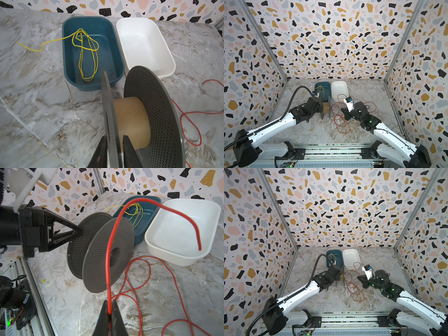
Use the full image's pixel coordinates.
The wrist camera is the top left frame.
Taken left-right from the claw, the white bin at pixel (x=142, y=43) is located 12.2 centimeters right.
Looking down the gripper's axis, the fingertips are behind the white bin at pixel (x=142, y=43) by 37.6 centimeters.
